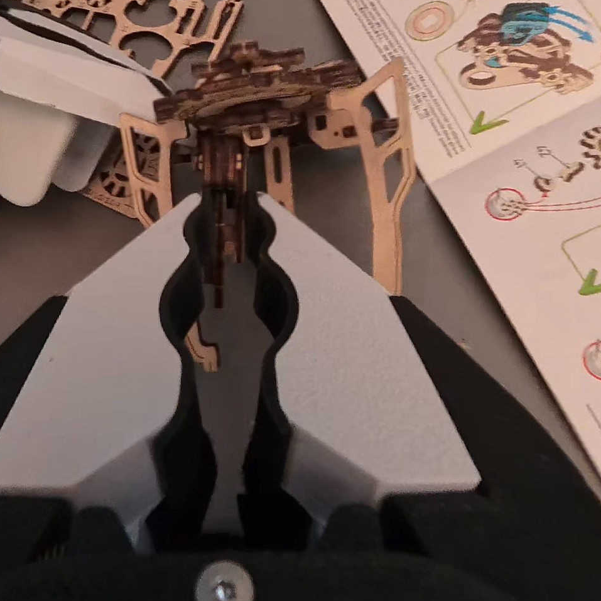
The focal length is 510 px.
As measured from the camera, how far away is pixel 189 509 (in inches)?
6.58

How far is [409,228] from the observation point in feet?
0.532

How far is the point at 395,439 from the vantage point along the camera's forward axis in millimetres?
75

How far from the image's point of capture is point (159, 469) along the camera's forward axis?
2.84 inches

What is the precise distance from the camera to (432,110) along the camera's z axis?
15.9cm

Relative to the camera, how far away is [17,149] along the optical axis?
6.20 inches

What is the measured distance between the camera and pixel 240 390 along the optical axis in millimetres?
171

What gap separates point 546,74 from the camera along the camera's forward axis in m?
0.152

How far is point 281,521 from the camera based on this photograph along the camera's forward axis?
160 mm
